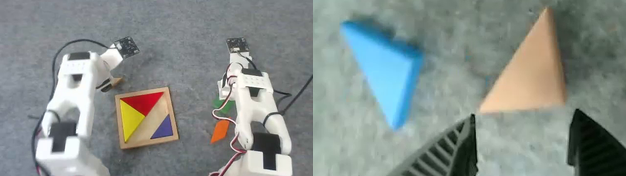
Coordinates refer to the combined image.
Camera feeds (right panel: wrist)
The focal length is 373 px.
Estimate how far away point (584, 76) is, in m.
0.150
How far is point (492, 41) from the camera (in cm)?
15.6
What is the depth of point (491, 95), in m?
0.157
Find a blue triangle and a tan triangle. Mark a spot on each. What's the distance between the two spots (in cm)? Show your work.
Blue triangle: at (386, 70), depth ≈ 16.6 cm
Tan triangle: at (529, 75), depth ≈ 14.8 cm
Difference across the image ≈ 6.3 cm
Depth difference = 16.6 - 14.8 = 1.8 cm
Straight-line distance = sqrt(difference across the image^2 + depth difference^2) = sqrt(6.3^2 + 1.8^2) = 6.6 cm
